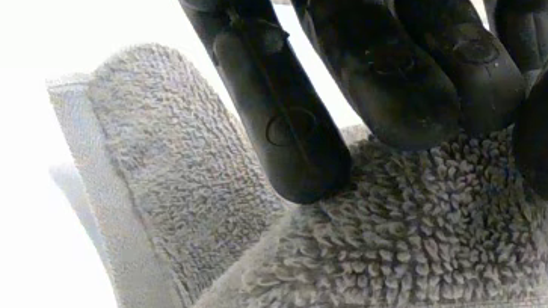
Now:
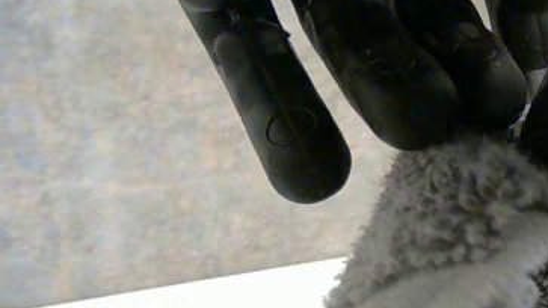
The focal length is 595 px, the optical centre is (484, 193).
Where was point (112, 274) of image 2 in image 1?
out of view
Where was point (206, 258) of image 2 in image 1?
out of view
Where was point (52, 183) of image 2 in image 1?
out of view
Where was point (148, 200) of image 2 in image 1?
out of view
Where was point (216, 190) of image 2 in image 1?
out of view
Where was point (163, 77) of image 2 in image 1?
out of view
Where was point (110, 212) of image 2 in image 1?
out of view
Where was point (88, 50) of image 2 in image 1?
out of view
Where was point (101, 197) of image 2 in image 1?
out of view
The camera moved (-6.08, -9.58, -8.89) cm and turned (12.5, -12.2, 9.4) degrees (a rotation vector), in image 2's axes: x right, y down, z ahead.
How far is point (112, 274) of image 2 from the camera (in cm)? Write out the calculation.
Match in image 1: out of view, so can't triangulate
Estimated depth ≈ 66.3 cm
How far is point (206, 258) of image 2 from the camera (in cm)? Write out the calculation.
Match in image 1: out of view, so can't triangulate
Estimated depth ≈ 70.2 cm
